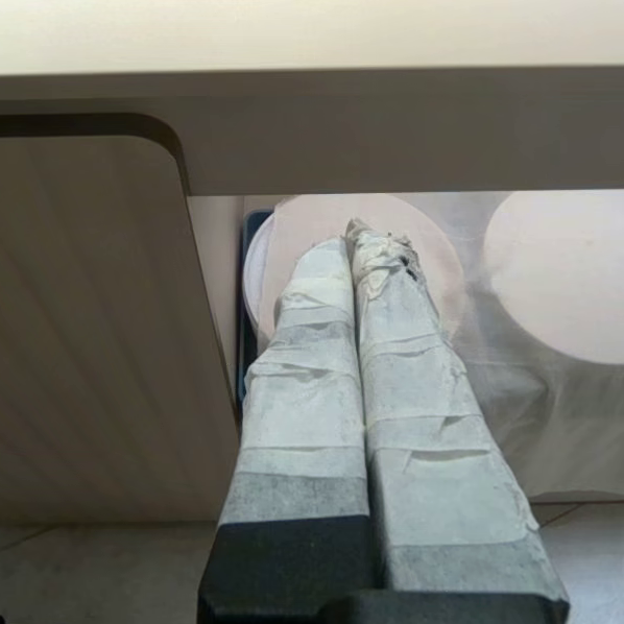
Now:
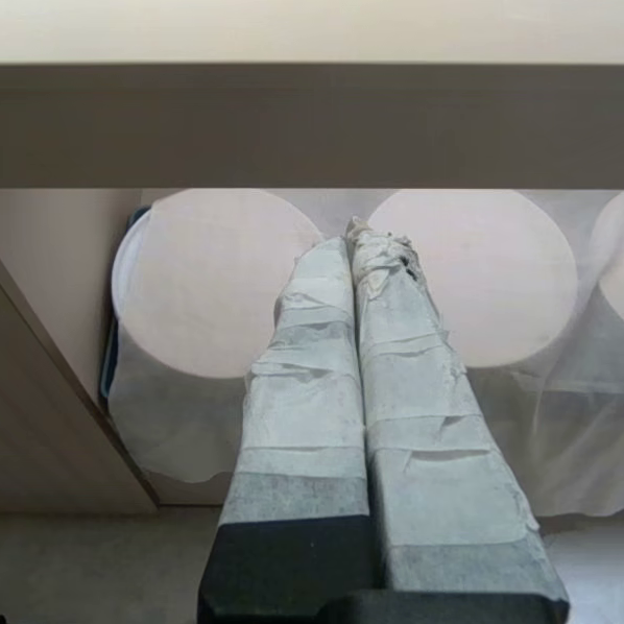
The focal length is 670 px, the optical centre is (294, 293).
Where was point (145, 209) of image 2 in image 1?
[266, 213]
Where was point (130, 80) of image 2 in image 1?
[443, 84]
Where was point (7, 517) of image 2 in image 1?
[97, 526]
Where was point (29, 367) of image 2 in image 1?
[194, 376]
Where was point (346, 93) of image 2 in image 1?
out of view
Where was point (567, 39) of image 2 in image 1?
out of view
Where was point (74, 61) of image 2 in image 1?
[393, 65]
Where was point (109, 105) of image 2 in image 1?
[405, 110]
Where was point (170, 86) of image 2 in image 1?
[482, 89]
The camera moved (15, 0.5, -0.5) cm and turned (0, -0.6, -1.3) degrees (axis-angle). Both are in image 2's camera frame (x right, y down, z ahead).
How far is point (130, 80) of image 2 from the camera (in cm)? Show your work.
Same point in image 1: (443, 84)
Lens distortion: small
With the camera's turn undone = (443, 84) rotated by (0, 0.6, 1.3) degrees = (455, 87)
Parallax in x = 455 − 130 = 325 px
Pixels from centre = 455 − 294 = 161 px
Depth = (focal length × move right − pixels from centre × move ahead) ÷ parallax = (670 × 15 − 161 × (-0.5)) ÷ 325 = (10050 − (-80.5)) ÷ 325 = 10130.5 ÷ 325 = 31.2 cm
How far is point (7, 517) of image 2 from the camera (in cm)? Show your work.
Same point in image 1: (97, 526)
Lens distortion: small
With the camera's turn undone = (97, 526) rotated by (0, 0.6, 1.3) degrees = (99, 521)
Parallax in x = 99 − 7 = 92 px
Pixels from centre = 99 − 294 = -195 px
Depth = (focal length × move right − pixels from centre × move ahead) ÷ parallax = (670 × 15 − (-195) × (-0.5)) ÷ 92 = (10050 − 97.5) ÷ 92 = 9952.5 ÷ 92 = 108.2 cm
